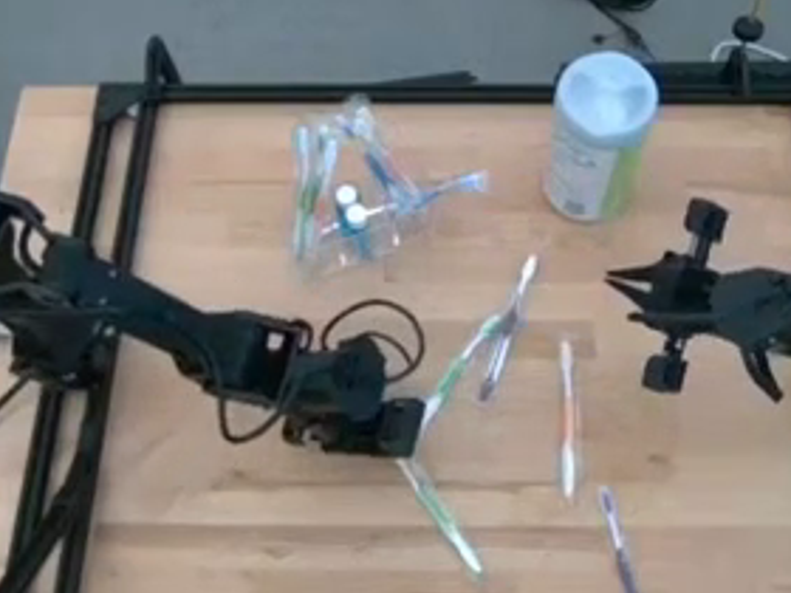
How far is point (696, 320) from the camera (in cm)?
76.3
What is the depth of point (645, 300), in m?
0.823
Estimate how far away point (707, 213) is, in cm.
80.8
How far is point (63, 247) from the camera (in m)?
0.694
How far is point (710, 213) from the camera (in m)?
0.809
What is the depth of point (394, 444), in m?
0.874
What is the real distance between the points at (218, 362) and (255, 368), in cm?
4.0
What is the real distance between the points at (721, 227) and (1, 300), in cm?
61.3
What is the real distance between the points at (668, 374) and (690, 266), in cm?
11.0
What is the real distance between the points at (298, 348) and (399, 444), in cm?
13.9
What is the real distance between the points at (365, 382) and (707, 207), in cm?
34.9
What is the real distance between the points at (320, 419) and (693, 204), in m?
0.412
